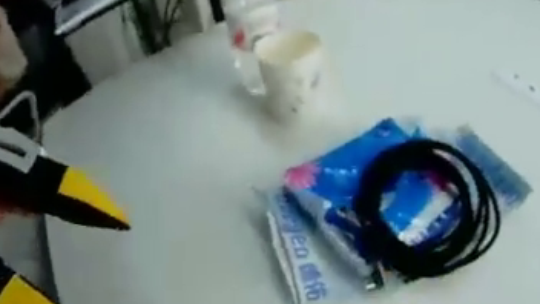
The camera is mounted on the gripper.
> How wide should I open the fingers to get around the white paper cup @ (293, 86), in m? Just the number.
0.06
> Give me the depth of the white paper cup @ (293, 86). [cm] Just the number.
30
